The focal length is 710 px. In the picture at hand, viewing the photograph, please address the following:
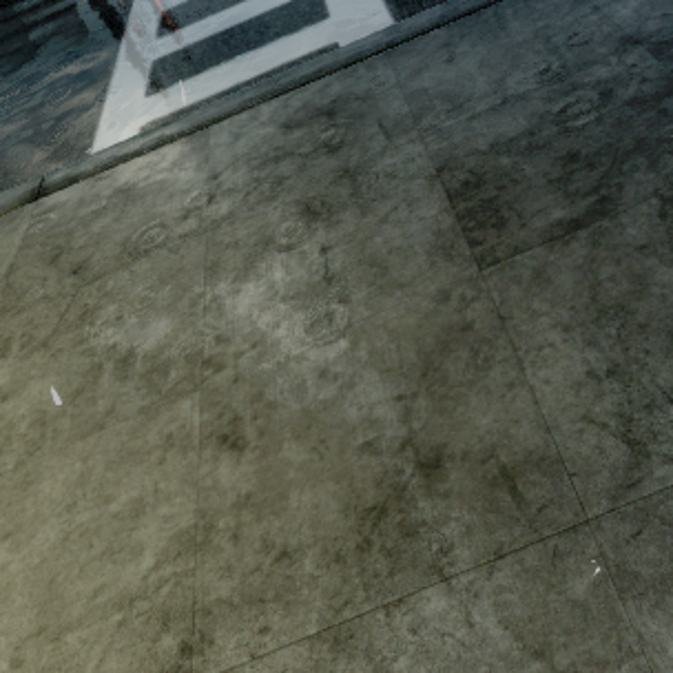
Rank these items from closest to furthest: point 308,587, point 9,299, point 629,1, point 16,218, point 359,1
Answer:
point 308,587, point 629,1, point 9,299, point 16,218, point 359,1

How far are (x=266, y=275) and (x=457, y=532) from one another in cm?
181

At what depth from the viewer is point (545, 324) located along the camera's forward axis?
2.78 metres

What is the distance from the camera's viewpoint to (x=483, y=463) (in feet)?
8.32

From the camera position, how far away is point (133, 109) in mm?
6643

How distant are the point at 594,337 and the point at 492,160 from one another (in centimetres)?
134

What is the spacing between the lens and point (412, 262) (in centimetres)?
335

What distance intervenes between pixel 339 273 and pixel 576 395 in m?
1.41

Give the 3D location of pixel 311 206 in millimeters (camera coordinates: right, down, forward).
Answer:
(-128, -743, 3995)

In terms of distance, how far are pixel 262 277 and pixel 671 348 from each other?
209 cm

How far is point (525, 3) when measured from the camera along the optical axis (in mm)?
4520

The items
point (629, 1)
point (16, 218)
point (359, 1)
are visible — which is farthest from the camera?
point (359, 1)

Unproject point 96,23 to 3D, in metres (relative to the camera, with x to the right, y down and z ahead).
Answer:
(-2.95, -3.95, 8.97)

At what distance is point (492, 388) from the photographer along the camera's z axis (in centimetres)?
271

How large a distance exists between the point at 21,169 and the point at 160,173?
2.38m

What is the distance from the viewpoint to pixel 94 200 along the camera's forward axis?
5.11 metres

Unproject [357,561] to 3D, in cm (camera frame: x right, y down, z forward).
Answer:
(9, 74, 254)

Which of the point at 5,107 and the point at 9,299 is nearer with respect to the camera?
the point at 9,299

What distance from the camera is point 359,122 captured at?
4.37 metres

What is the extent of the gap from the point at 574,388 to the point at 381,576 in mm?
927

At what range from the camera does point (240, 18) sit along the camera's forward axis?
23.6 feet

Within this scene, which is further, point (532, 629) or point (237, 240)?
point (237, 240)

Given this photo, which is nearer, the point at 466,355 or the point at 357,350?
the point at 466,355
